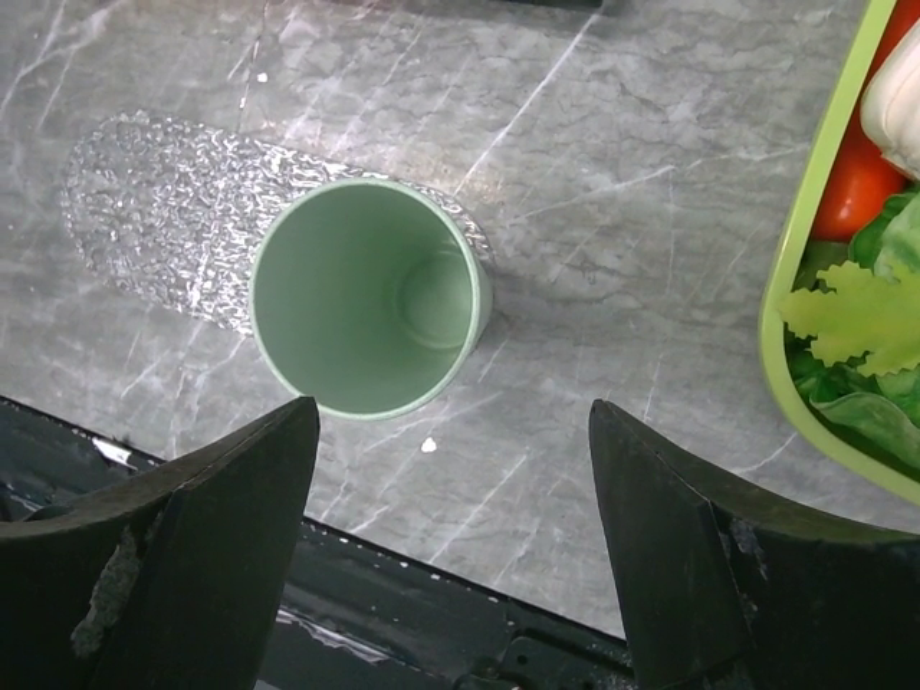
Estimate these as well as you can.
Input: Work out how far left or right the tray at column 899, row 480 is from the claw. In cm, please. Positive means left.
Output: -17.6
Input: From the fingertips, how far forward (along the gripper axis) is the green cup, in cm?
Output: 12.8
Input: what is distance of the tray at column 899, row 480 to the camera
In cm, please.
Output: 22.3
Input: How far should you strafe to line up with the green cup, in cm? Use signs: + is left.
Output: 4.7
